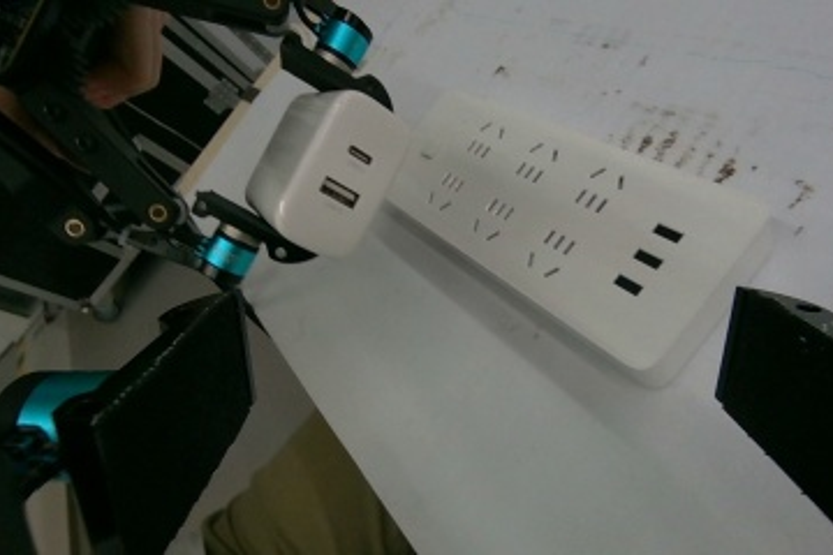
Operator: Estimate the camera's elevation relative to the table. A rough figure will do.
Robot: The camera is at 9 inches.
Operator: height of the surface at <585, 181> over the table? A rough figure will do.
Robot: It's 1 inch up.
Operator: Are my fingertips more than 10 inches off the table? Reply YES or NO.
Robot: NO
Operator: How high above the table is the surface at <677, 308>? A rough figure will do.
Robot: Its height is 1 inch.
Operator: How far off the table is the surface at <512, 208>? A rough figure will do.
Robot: Its height is 1 inch.
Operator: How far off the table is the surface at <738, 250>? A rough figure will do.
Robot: Its height is 1 inch.
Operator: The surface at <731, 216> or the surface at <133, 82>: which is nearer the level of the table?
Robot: The surface at <731, 216> is lower.
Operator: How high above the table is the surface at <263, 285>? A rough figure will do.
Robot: Its height is 0 inches.
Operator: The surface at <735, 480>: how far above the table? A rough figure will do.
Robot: Its height is 0 inches.
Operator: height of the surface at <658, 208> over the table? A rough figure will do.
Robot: It's 1 inch up.
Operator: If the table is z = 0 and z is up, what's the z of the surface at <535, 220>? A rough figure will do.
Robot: Its height is 1 inch.
